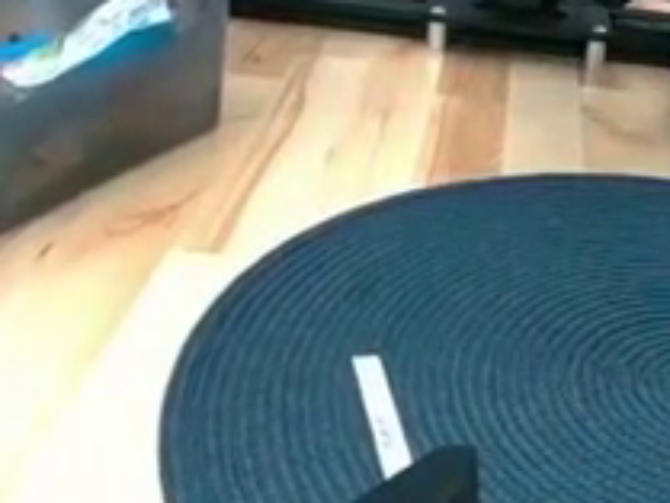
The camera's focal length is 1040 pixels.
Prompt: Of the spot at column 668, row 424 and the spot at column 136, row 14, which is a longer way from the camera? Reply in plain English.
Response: I'd go with the spot at column 136, row 14.

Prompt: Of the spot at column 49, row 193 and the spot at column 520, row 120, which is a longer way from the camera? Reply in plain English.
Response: I'd go with the spot at column 520, row 120.

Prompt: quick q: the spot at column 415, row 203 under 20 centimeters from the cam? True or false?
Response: False.

